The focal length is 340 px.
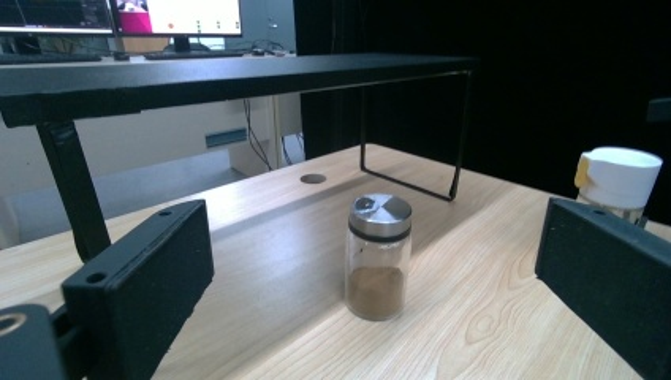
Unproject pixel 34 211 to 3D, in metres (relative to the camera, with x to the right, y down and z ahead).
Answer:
(-1.693, 0.116, 1.914)

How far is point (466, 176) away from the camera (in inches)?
31.27

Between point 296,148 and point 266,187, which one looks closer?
point 266,187

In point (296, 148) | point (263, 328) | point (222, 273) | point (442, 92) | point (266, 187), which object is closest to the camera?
point (263, 328)

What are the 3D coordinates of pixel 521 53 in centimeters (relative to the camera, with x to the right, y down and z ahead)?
(64.6, -47.9, 118.7)

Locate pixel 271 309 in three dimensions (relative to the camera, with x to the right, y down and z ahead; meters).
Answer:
(-0.075, 0.139, 0.402)

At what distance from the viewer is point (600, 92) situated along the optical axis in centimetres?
105.0

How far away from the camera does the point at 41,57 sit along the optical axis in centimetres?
141.2

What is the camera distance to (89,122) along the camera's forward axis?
4.515 ft

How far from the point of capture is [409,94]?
159.5cm

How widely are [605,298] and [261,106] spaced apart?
77.49 inches

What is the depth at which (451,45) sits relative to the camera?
54.26 inches

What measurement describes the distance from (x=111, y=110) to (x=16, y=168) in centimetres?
152.8

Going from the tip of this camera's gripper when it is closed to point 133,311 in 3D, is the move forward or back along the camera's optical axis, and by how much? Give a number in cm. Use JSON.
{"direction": "back", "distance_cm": 5.1}

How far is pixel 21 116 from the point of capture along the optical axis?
15.8 cm

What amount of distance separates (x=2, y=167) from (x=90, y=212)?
151.9 centimetres

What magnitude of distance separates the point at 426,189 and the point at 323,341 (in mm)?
458

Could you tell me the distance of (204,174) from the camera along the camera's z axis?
7.930ft

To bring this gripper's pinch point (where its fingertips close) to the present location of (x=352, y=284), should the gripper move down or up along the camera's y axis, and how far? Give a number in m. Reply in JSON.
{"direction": "down", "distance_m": 0.095}

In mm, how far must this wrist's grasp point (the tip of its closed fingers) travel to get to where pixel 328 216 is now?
510

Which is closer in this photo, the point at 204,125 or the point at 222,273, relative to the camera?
the point at 222,273

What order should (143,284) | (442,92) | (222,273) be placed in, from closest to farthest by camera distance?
1. (143,284)
2. (222,273)
3. (442,92)

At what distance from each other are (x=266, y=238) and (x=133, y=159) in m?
1.295

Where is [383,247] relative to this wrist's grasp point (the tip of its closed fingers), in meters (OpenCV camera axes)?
(0.037, 0.048, 0.221)

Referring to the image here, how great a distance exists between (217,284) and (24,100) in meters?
0.330

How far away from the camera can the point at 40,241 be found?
0.528 m
